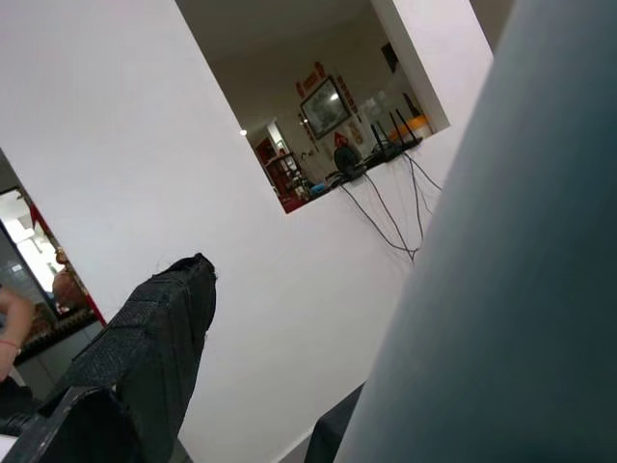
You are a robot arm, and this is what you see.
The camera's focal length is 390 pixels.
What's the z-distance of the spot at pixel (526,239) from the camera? 3.0 in.
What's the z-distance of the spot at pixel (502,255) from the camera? 3.1 in.
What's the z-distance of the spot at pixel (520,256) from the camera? 3.0 in.
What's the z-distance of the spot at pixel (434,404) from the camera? 3.4 in.
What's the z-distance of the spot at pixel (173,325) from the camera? 3.2 in.
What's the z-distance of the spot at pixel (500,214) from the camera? 3.1 in.
